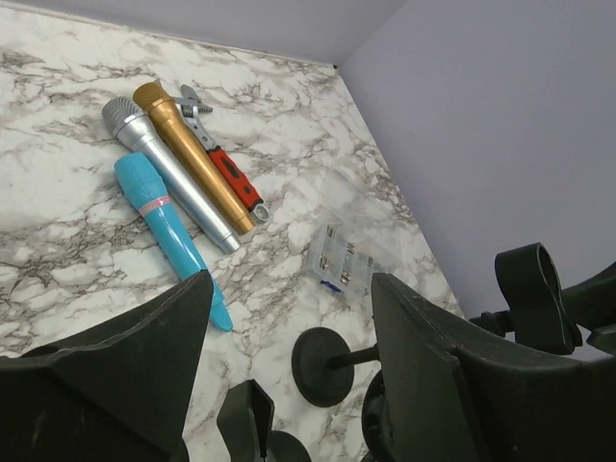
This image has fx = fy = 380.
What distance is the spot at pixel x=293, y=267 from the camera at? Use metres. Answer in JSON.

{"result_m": 0.583}

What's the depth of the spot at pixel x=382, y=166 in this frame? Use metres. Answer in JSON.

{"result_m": 0.908}

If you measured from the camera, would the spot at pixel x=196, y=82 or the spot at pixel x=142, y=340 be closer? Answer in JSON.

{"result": "spot at pixel x=142, y=340"}

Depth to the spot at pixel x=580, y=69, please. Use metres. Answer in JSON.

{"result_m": 0.687}

